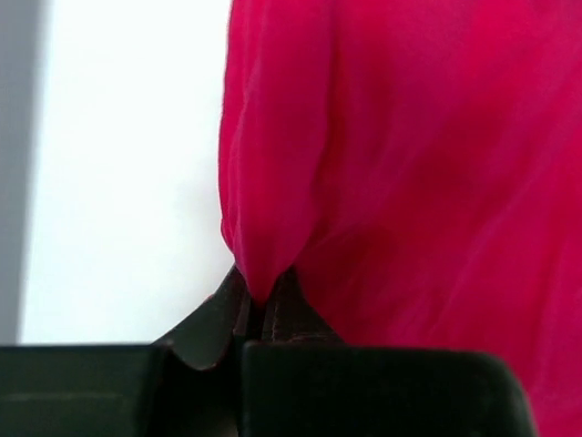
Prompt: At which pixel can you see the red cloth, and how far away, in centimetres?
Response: column 437, row 163, 18.6 centimetres

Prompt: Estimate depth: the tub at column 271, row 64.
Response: I'd need a view that shows the tub, and this one doesn't.

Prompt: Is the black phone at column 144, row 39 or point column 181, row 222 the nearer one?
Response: This photo doesn't show any black phone.

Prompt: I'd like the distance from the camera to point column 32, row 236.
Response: Approximately 32.0 centimetres

